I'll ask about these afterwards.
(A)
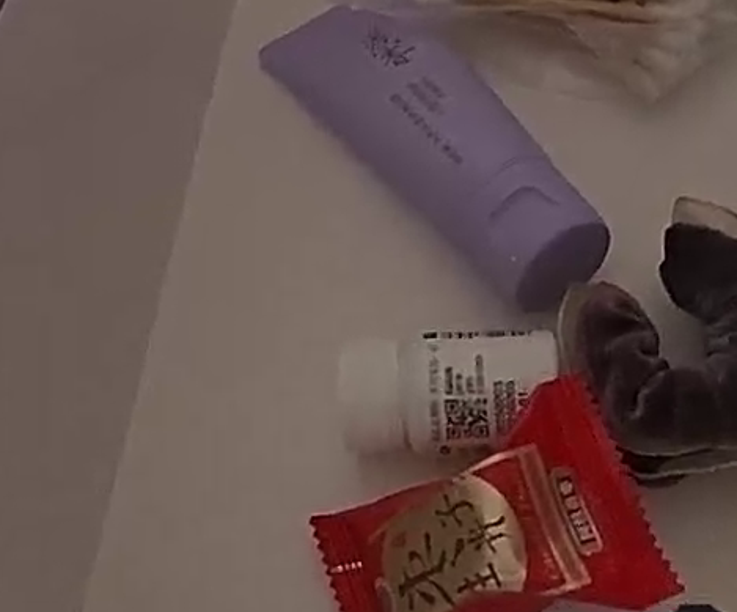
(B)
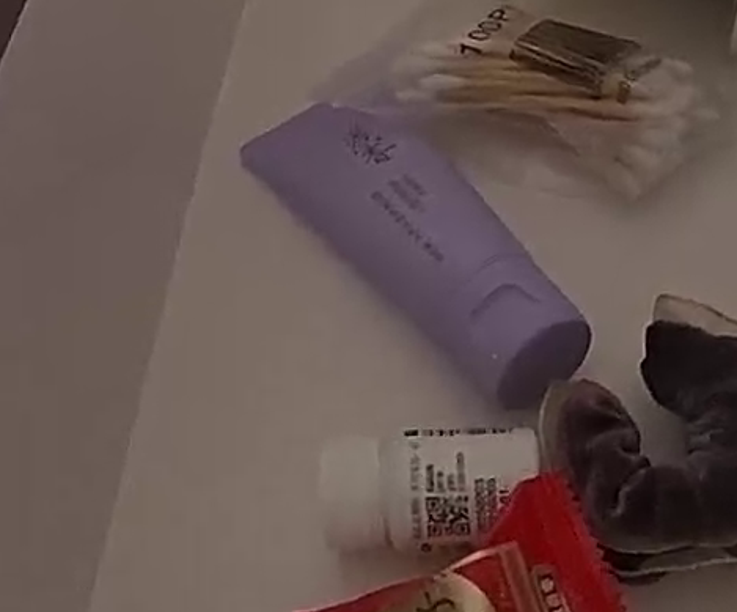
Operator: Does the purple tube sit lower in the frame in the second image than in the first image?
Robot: yes
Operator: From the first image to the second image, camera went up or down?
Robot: up
